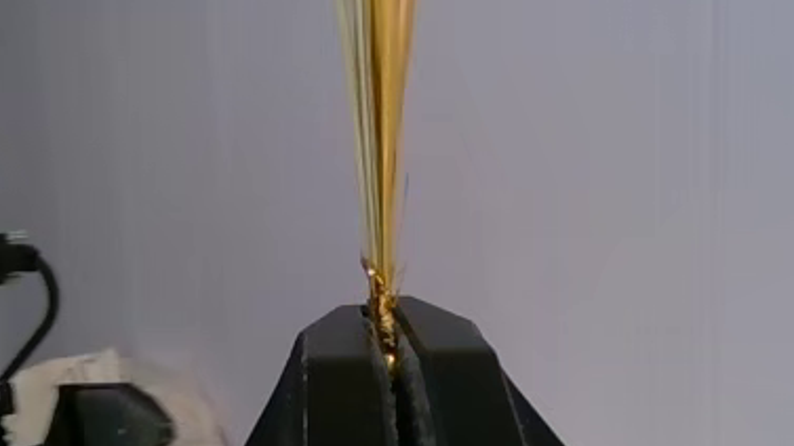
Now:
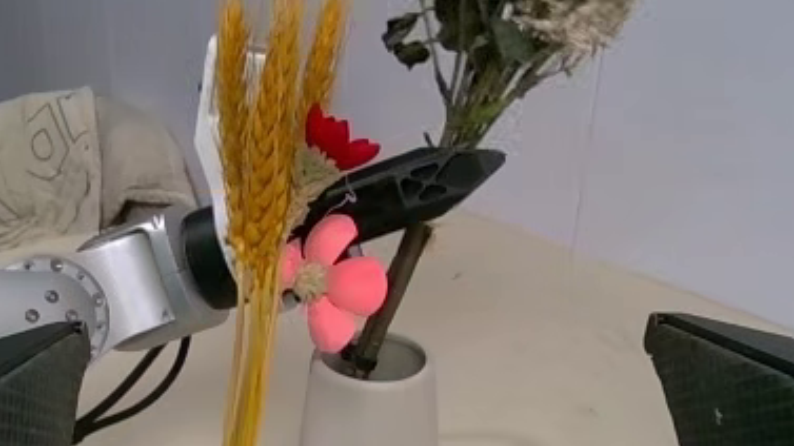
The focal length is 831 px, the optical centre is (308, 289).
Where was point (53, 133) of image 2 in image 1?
hidden
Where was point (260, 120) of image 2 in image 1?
out of view
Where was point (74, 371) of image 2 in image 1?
on the gripper
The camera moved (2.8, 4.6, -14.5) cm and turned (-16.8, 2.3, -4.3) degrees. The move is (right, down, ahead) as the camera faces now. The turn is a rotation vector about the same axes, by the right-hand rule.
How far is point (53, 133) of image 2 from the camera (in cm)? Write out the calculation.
Same point in image 1: hidden, so can't triangulate
Estimated depth: about 120.8 cm
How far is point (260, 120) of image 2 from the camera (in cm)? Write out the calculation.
Same point in image 1: out of view, so can't triangulate
Estimated depth: about 24.5 cm
